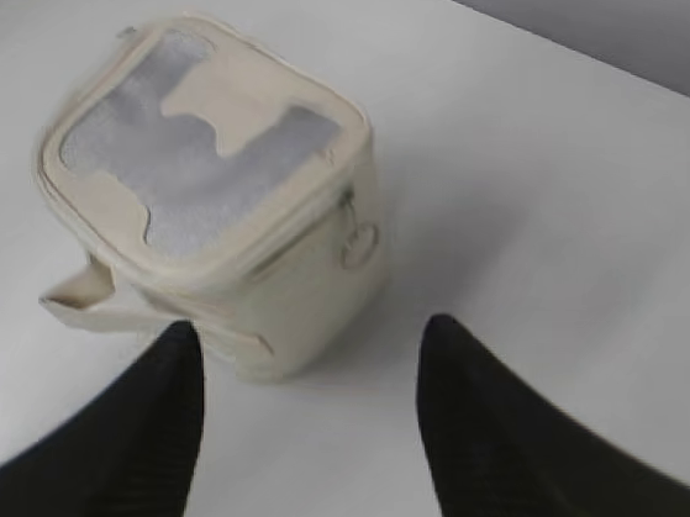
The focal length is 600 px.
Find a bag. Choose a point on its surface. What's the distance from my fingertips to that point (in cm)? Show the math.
Where the fingertips would meet: pixel (311, 368), depth ≈ 12.1 cm
Bag: pixel (215, 190), depth ≈ 29.2 cm
Forward = object depth - fingertip depth = 29.2 - 12.1 = 17.1 cm
Right of the fingertips ≈ -4.8 cm
Down from the fingertips ≈ -5.0 cm
Straight-line distance = √(forward² + right² + down²) = √(17.1² + (-4.8)² + (-5.0)²) = 18.5 cm
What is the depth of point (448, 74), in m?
0.48
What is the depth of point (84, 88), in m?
0.36
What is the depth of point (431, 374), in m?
0.11
